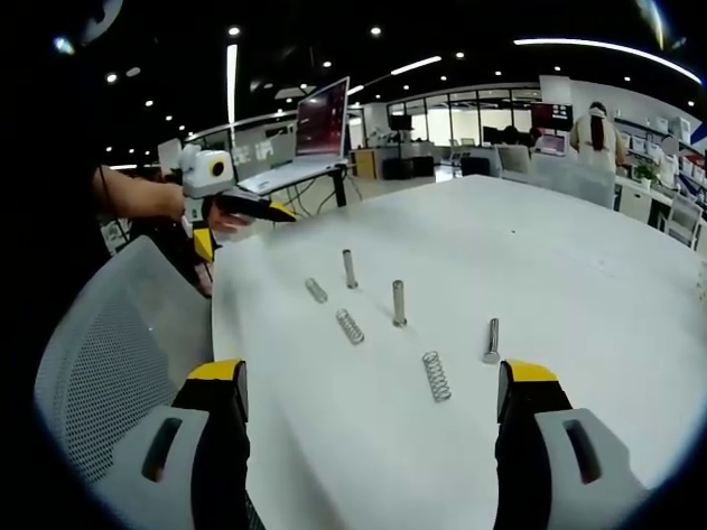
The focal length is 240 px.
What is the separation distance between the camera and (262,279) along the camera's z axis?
41.5cm

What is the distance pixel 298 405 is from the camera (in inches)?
7.55

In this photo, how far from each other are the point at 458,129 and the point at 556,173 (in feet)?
17.078

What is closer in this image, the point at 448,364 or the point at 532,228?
the point at 448,364

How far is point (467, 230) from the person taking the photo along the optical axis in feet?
1.558

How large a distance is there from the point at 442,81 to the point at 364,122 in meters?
2.361

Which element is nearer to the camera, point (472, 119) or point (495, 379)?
point (495, 379)

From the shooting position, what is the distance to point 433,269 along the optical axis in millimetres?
363

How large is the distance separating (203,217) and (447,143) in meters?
6.216

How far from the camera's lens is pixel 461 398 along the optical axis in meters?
0.171

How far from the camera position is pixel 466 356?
20.9 cm

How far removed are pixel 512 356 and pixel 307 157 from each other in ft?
2.546

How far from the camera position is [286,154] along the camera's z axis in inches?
202.34

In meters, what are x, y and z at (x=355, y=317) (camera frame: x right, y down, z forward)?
(0.003, 0.066, 0.293)

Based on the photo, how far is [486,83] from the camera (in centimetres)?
370.7

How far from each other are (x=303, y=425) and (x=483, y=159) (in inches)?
195.49

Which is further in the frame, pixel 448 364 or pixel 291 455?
pixel 448 364

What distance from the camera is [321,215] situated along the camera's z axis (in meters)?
0.714

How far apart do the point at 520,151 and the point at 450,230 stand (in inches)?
90.96

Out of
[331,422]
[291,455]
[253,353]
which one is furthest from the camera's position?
[253,353]

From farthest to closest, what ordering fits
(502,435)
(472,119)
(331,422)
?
1. (472,119)
2. (331,422)
3. (502,435)

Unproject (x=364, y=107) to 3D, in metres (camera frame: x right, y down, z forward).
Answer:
(0.247, -4.113, 5.214)

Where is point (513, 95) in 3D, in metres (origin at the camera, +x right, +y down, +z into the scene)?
(3.650, -3.922, 3.480)
